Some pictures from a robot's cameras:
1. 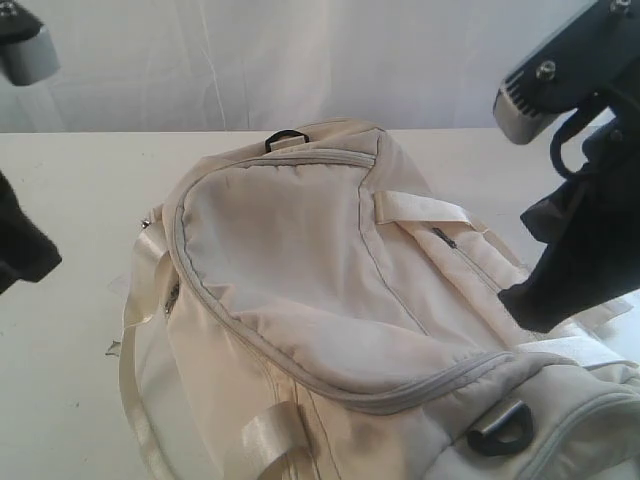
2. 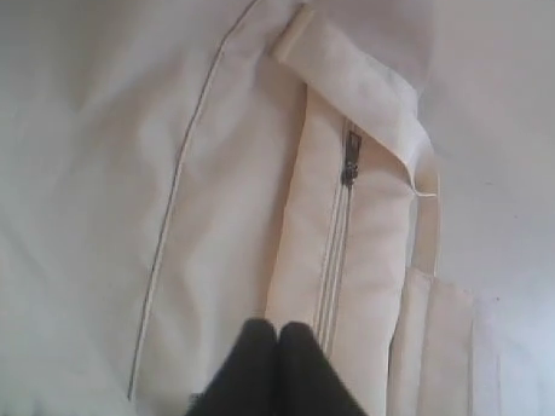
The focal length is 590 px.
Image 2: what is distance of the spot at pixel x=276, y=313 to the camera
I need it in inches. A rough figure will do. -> 13 inches
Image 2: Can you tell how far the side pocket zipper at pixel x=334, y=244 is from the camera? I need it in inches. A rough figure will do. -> 14 inches
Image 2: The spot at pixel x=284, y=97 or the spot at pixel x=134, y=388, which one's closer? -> the spot at pixel x=134, y=388
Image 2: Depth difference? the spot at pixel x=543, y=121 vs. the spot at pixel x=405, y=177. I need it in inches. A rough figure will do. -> 6 inches
